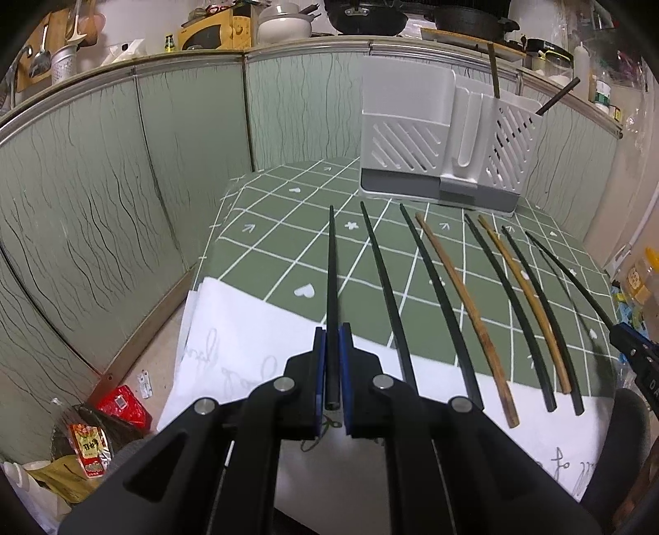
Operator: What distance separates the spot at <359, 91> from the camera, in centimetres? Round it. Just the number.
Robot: 62
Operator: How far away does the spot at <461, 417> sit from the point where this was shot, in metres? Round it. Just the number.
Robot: 0.06
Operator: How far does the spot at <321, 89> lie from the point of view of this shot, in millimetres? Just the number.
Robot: 647
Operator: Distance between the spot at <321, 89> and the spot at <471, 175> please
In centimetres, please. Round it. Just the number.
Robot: 63
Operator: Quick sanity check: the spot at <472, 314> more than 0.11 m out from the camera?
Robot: Yes.
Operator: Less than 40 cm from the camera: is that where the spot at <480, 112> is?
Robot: Yes.
